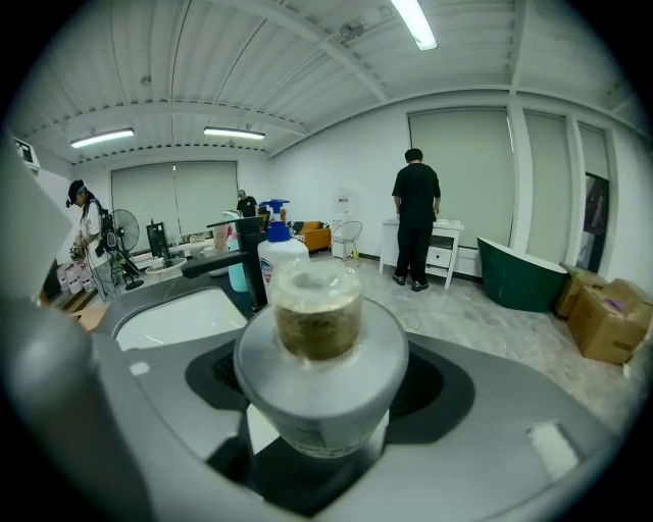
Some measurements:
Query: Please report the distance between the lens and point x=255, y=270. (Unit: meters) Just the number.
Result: 0.275
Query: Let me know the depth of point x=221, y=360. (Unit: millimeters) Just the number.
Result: 60
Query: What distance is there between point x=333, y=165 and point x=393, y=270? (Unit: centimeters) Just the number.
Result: 240.8
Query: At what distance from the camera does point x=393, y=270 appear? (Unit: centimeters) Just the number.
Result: 230.7
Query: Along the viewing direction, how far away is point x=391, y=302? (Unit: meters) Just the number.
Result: 1.535
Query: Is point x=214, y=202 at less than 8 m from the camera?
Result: Yes.
